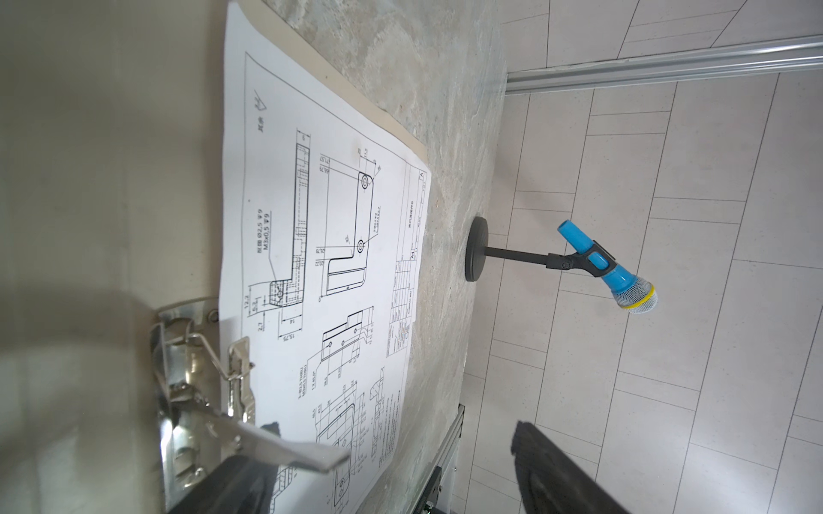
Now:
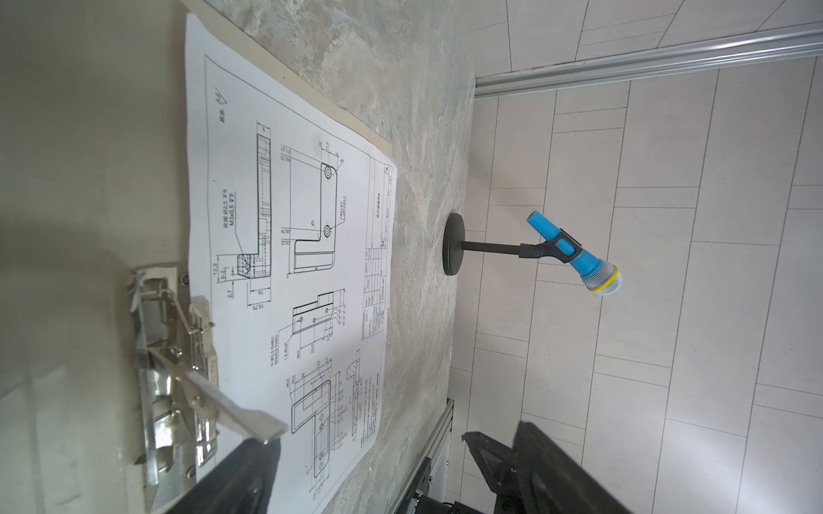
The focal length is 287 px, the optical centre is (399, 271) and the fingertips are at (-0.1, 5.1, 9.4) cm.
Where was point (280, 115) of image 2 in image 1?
[320, 121]
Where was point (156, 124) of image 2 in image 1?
[188, 138]
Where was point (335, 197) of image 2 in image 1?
[370, 208]
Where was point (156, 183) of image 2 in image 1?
[182, 208]
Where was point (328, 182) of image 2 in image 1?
[364, 193]
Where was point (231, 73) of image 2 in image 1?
[272, 74]
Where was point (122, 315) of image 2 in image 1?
[142, 365]
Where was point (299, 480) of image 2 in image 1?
[319, 510]
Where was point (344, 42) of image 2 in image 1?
[388, 35]
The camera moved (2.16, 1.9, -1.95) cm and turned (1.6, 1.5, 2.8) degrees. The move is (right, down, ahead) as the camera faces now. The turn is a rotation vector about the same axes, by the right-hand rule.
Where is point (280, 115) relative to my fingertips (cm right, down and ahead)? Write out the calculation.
Match in image 1: (320, 121)
Lens distortion: small
Corrected for the turn = (320, 121) rotated by (-1.6, -1.5, -2.8) degrees = (306, 134)
Shift in x = 306 − 280 = 26 px
Pixels from centre = 306 − 399 = -93 px
Depth = (focal length × move right − pixels from centre × move ahead) / shift = (287 × 2.16 − (-93) × (-1.95)) / 26 = (619.92 − 181.35) / 26 = 438.57 / 26 = 16.9 cm
Right of the camera ≈ -7.0 cm
Down from the camera ≈ -8.6 cm
From the fingertips = (right, down, depth) − fingertips = (-7.0, -8.6, 16.9) − (-0.1, 5.1, 9.4) = (-6.9, -13.7, 7.5) cm
Between the fingers? no
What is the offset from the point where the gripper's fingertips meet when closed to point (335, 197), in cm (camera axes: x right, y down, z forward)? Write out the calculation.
Match in image 1: (370, 208)
Lens distortion: small
Corrected for the turn = (370, 208) rotated by (-1.6, -1.5, -2.8) degrees = (360, 218)
Shift in x = 360 − 335 = 25 px
Pixels from centre = 360 − 399 = -39 px
Depth = (focal length × move right − pixels from centre × move ahead) / shift = (287 × 2.16 − (-39) × (-1.95)) / 25 = (619.92 − 76.05) / 25 = 543.87 / 25 = 21.8 cm
Right of the camera ≈ -4.8 cm
Down from the camera ≈ -5.3 cm
From the fingertips = (right, down, depth) − fingertips = (-4.8, -5.3, 21.8) − (-0.1, 5.1, 9.4) = (-4.7, -10.4, 12.4) cm
Between the fingers? no
